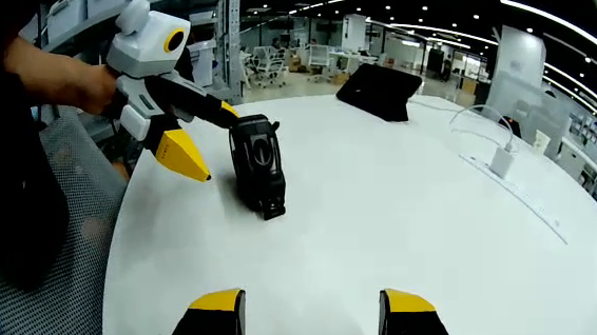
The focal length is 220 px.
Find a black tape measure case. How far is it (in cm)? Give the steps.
Location: (254, 148)
Opposite edges: (252, 116), (263, 216)
Size in pixels = sqrt((263 - 252)**2 + (216 - 116)**2) = 101 px
True size ~ 10.5 cm
Distance from the camera = focal length * true size / size in pixels = 220 * 10.5 / 101 = 22.9 cm
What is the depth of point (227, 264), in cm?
17.6
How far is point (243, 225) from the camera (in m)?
0.215
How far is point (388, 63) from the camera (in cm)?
451.4
